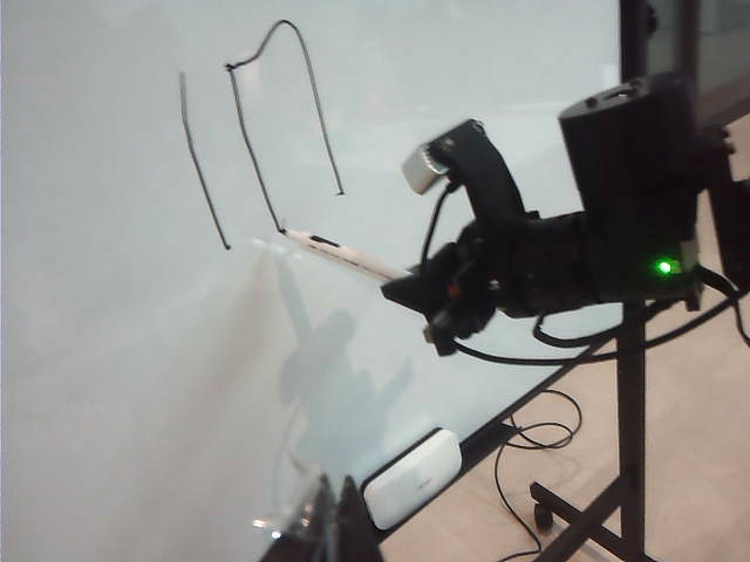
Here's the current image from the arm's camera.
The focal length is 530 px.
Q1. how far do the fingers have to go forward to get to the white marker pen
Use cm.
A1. The fingertips would draw level with the white marker pen after a forward move of 28.5 cm.

